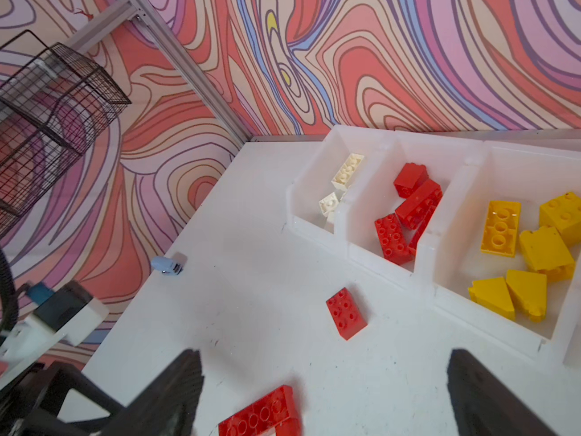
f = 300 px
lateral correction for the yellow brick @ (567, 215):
Right by 9 in.
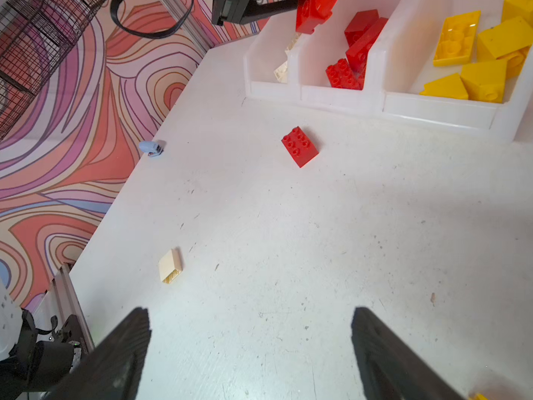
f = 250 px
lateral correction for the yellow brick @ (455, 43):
Right by 9 in.
